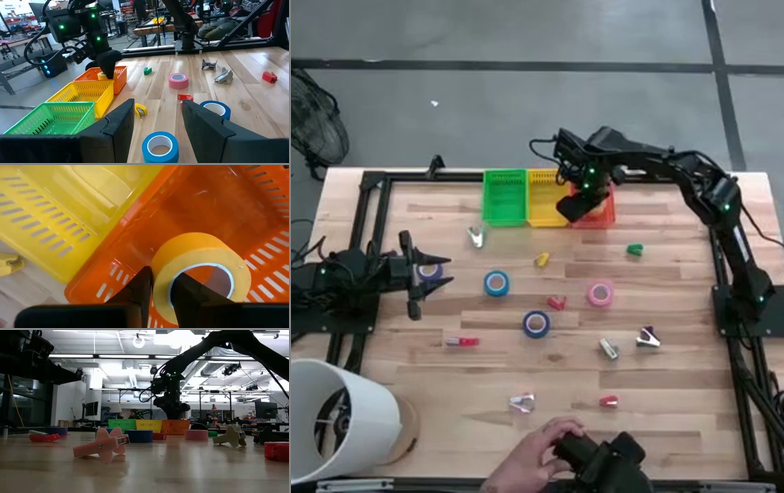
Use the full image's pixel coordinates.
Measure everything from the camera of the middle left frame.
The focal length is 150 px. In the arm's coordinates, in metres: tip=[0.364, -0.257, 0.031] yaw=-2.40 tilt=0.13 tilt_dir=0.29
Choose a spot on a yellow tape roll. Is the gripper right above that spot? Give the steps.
Yellow tape roll: at (201, 273)
Going straight down, the gripper lands at: (161, 271)
Offset right in the image: about 0.038 m
Offset up in the image: about -0.017 m
Image right, in the arm's axes = (cos(yaw), sin(yaw)) = (cos(-2.40), sin(-2.40)) = (-0.737, -0.675)
Image up, in the arm's axes = (-sin(yaw), cos(yaw)) = (0.675, -0.737)
Move = offset right * image right + offset up * image up = 0.038 * (-0.737, -0.675) + (-0.017) * (0.675, -0.737) = (-0.039, -0.013) m
Goal = tip + move = (0.364, -0.257) + (-0.039, -0.013) = (0.325, -0.270) m
Length of the move = sqrt((-0.039)^2 + (-0.013)^2) = 0.041 m
Lined up (within 0.02 m)? 0.041 >= 0.02, so no
